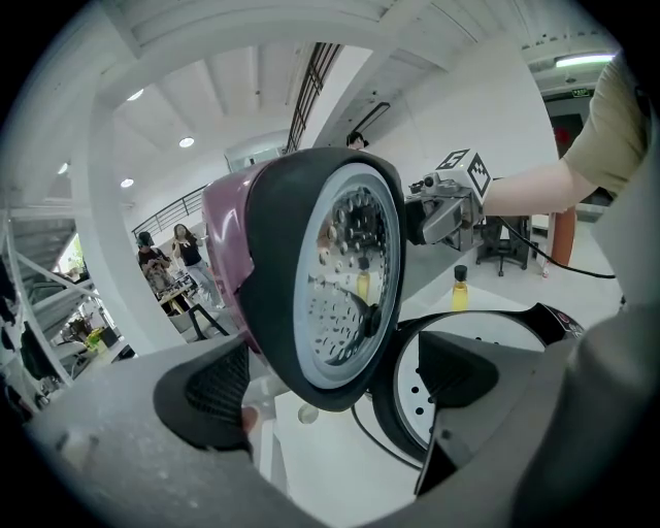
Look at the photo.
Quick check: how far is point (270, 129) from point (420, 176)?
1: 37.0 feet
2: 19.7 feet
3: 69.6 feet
2
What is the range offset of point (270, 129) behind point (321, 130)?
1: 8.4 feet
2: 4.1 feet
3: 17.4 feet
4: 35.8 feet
1
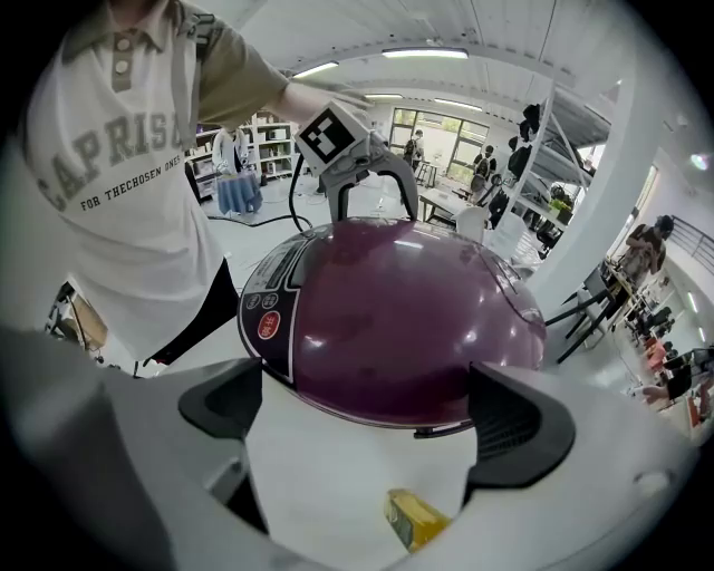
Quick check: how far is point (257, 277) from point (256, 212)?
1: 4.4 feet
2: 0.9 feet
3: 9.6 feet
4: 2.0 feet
3
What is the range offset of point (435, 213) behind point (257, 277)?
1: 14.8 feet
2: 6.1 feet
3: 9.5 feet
2
